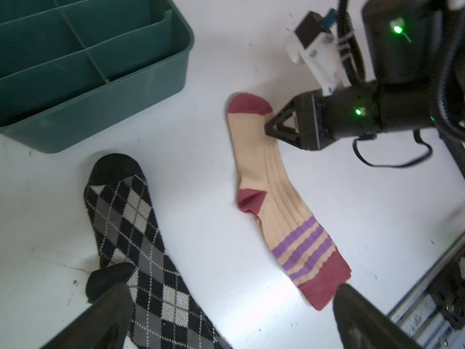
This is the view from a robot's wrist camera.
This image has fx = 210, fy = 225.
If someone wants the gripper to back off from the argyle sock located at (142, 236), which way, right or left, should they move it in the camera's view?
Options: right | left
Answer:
right
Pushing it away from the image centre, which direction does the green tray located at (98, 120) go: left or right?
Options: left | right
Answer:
left
